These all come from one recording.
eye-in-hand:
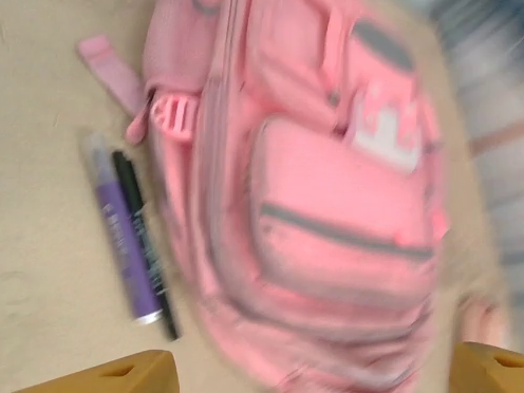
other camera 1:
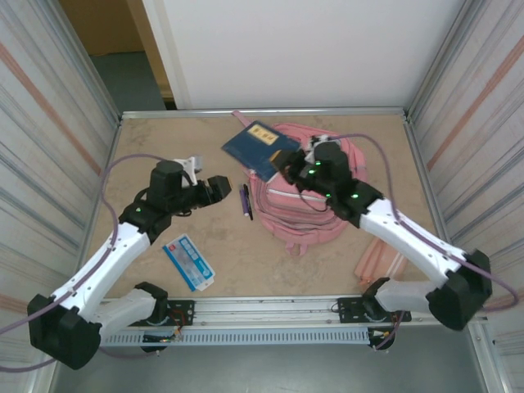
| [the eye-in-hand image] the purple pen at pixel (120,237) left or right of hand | left |
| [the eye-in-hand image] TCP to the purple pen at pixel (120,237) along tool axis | 17 cm |
